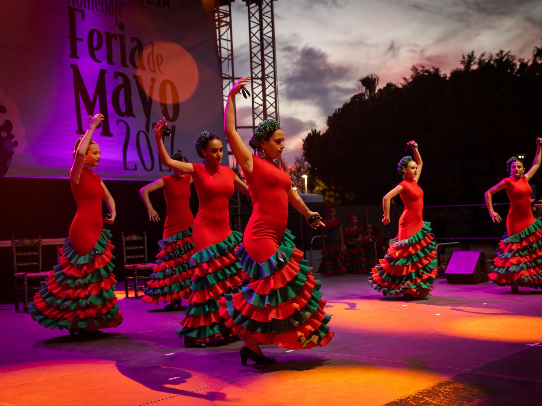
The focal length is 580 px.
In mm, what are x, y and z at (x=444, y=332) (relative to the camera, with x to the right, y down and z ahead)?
(1528, 1141, 5021)

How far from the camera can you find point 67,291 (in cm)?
539

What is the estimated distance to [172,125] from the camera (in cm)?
1093

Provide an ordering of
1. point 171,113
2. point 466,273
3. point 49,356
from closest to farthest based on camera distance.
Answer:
point 49,356 → point 466,273 → point 171,113

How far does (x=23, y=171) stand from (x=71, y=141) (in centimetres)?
94

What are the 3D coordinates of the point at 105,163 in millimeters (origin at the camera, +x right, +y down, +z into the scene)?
(-2834, -670, 9927)

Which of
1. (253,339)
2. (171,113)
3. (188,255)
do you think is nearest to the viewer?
(253,339)

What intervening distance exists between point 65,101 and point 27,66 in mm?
750

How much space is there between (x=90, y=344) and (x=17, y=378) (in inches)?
48.2

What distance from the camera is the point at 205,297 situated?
16.2 feet

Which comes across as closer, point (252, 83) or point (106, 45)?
point (106, 45)

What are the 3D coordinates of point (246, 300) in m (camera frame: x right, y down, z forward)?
(-0.17, 0.68, 4.00)

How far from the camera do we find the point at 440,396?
10.2 ft

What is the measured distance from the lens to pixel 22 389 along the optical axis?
3.72 m

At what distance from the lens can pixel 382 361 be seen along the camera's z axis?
4.05 meters

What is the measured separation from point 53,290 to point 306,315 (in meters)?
2.74

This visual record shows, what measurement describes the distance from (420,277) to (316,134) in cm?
2645

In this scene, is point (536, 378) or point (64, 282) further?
point (64, 282)

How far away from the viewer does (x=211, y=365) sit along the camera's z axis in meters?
4.15

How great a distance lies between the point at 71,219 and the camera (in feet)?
33.3

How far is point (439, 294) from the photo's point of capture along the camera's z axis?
7.93m

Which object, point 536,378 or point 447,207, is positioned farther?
point 447,207

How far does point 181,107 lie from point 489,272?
20.8ft
